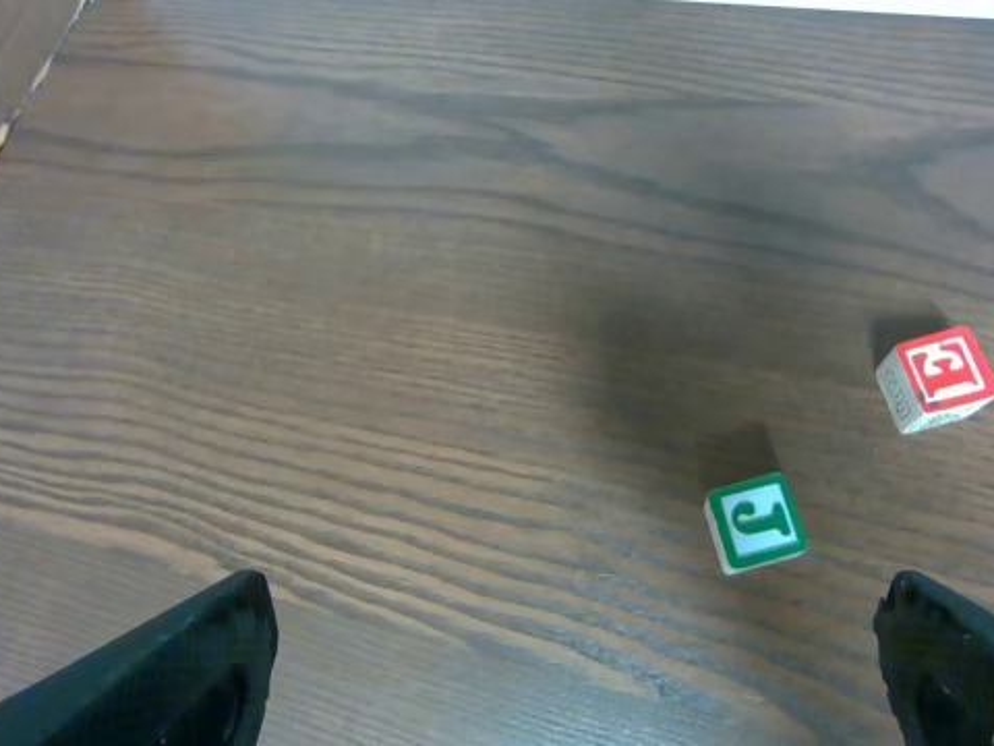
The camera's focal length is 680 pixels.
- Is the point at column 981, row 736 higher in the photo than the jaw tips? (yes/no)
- No.
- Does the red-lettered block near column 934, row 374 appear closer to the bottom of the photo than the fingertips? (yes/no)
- No.
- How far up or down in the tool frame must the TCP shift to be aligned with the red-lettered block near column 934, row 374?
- Down 0.041 meters.
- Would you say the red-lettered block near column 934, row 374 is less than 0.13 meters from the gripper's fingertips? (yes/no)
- No.
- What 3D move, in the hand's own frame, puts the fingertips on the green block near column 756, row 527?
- Right 0.070 meters; down 0.087 meters; forward 0.127 meters.
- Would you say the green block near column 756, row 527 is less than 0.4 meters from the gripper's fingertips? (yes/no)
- Yes.
